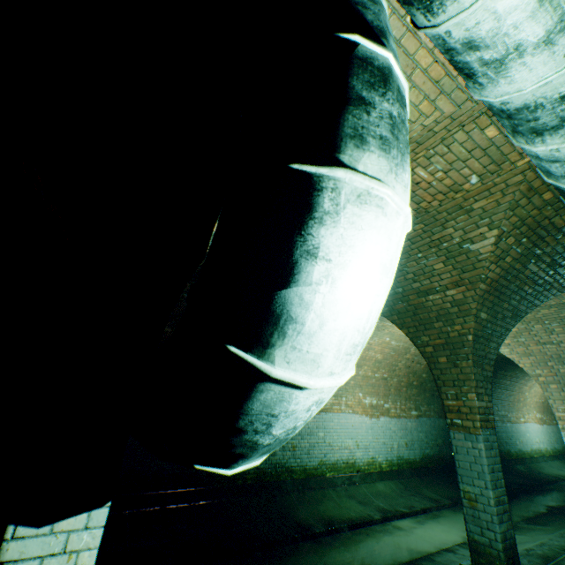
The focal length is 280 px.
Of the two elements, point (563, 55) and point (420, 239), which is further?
point (420, 239)

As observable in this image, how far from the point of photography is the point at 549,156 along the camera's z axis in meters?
1.66

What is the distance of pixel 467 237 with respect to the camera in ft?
12.0

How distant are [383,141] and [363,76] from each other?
21cm

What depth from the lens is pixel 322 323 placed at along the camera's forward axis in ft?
2.38

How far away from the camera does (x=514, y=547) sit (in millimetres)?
3684

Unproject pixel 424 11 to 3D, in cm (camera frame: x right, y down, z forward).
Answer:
(56, -107, 112)

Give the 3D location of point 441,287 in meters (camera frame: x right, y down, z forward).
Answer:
(2.42, 0.07, 4.29)

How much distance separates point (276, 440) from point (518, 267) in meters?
4.64

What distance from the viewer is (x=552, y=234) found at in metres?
3.67

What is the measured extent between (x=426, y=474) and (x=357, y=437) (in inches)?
142

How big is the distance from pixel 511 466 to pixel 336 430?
11039mm

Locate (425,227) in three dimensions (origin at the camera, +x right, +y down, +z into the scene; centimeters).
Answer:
(191, -74, 379)

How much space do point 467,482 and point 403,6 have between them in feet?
17.4

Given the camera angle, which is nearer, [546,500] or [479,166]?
[479,166]

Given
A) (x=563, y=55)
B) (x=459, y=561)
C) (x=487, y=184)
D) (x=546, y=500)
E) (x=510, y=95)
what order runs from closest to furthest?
(x=563, y=55), (x=510, y=95), (x=487, y=184), (x=459, y=561), (x=546, y=500)

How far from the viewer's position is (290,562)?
4902 millimetres

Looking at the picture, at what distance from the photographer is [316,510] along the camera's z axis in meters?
6.81

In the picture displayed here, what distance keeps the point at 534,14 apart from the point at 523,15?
4 cm

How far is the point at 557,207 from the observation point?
3.31 meters

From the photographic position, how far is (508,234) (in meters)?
3.53

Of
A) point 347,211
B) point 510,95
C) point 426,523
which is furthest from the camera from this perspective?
point 426,523

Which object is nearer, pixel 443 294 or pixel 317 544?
pixel 443 294
